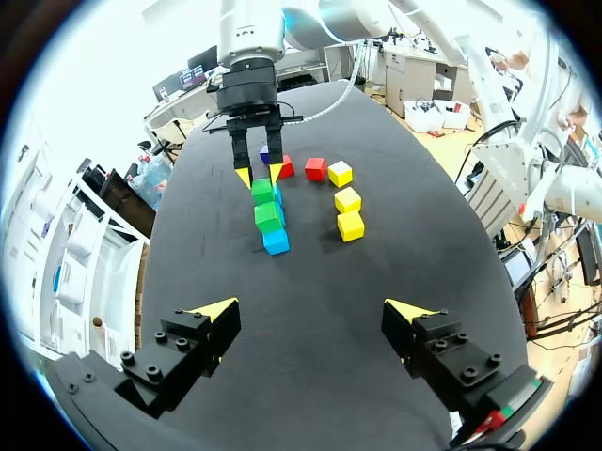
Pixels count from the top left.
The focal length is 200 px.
the cubes at (270, 216) distance from lens (millimetres) = 261
the spot at pixel (181, 235) distance from lens (millimetres) = 354
the spot at pixel (370, 269) distance from lens (millimetres) = 261
the spot at pixel (221, 194) distance from lens (millimetres) = 390
